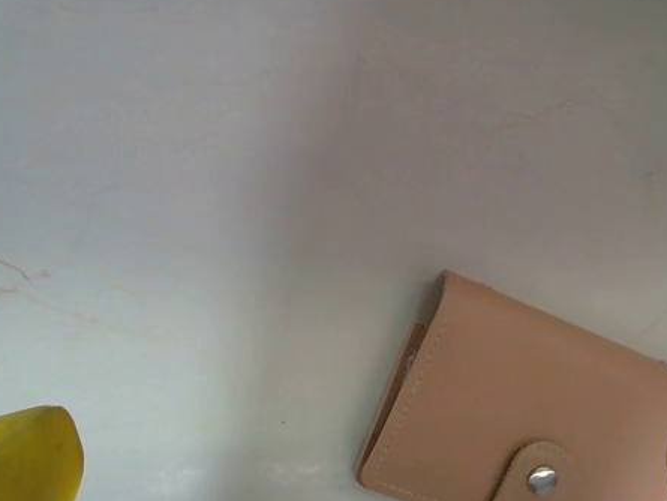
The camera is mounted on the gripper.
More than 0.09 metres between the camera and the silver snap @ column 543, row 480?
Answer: Yes.
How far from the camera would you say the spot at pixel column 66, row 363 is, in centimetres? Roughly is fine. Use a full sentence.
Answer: In camera coordinates, the spot at pixel column 66, row 363 has a depth of 19 centimetres.
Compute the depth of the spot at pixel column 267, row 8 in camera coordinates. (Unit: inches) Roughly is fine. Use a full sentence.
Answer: From where the picture was taken, the spot at pixel column 267, row 8 is about 7 inches away.
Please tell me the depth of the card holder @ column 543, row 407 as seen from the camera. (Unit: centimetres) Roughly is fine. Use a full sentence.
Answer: Along the camera's viewing axis, the card holder @ column 543, row 407 is 18 centimetres out.
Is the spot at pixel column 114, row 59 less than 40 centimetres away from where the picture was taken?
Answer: Yes.
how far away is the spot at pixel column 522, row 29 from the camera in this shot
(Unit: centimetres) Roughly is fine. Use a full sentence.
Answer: The spot at pixel column 522, row 29 sits 19 centimetres from the camera.
